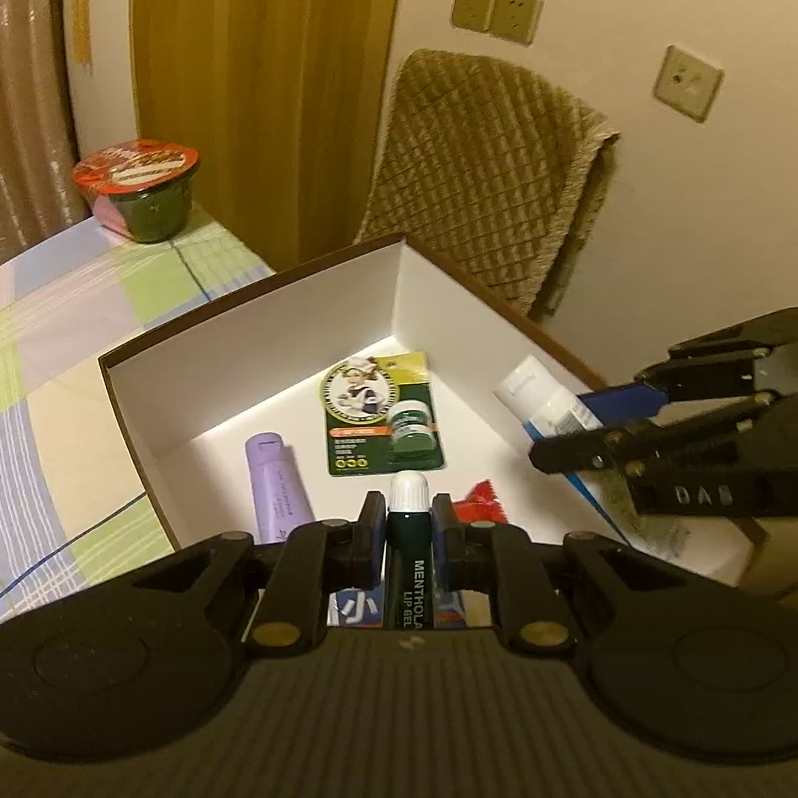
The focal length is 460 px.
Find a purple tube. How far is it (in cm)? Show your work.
Pixel: (277, 485)
Edges: (251, 491), (302, 483)
Size in the image = sqrt((302 - 251)^2 + (491 - 483)^2) = 52 px
Actual size: about 3.5 cm
Depth = focal length * actual size / size in the image = 460 * 3.5 / 52 = 31.0 cm
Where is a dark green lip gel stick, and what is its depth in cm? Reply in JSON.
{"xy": [412, 553], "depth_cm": 14.5}
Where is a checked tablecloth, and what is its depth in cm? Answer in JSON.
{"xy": [22, 381], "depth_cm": 33.4}
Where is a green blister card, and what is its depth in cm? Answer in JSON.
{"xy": [381, 418], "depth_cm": 36.8}
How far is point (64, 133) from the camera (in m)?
0.892
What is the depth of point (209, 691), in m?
0.043
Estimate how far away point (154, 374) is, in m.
0.264
